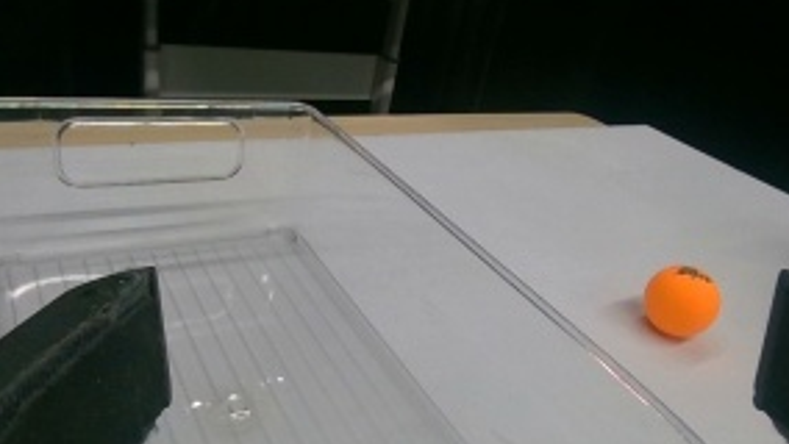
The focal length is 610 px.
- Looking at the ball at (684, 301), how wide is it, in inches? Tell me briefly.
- Best guess: 1.7 inches.
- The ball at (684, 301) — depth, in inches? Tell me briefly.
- The ball at (684, 301) sits about 12.9 inches away.
